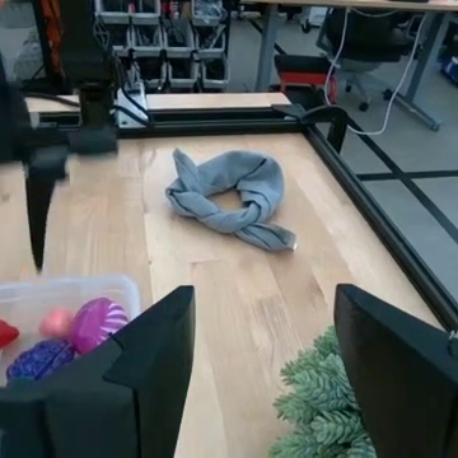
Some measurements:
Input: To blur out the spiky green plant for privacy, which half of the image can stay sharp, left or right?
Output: Left
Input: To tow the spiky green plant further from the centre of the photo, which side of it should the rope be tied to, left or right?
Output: Right
